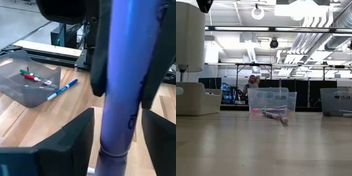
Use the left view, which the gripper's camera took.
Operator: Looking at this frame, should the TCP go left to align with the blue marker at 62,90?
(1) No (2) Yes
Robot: (2) Yes
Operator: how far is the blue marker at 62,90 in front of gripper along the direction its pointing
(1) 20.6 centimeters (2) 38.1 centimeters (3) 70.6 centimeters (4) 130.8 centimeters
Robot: (2) 38.1 centimeters
